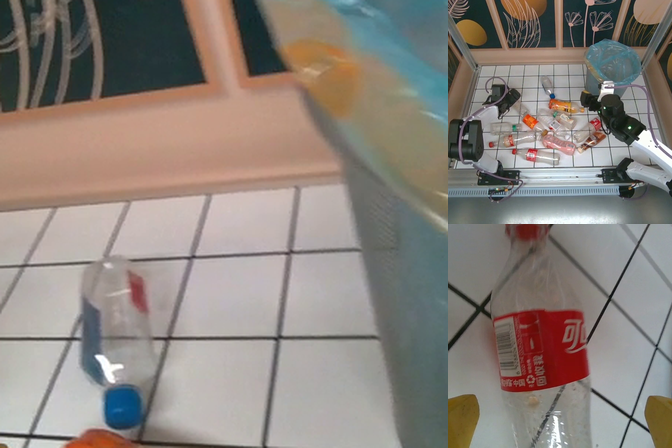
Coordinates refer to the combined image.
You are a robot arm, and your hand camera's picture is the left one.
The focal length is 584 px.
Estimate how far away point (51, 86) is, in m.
0.640
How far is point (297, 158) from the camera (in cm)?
64.6
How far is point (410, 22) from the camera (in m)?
0.278
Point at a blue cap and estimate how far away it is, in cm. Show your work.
Position in the image: (124, 408)
Edge pixels: (103, 407), (142, 407)
Size in pixels = 142 - 103 = 39 px
Actual size ≈ 2.9 cm
Depth = focal length · actual size / size in pixels = 584 · 2.9 / 39 = 43.4 cm
